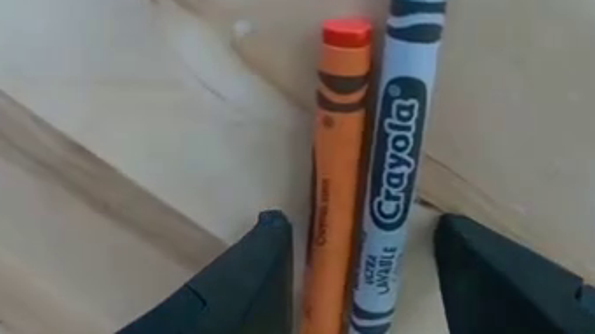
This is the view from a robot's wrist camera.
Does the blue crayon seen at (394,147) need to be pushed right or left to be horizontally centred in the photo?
left

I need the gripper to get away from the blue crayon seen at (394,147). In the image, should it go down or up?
down

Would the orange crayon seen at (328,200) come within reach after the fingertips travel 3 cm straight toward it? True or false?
True.

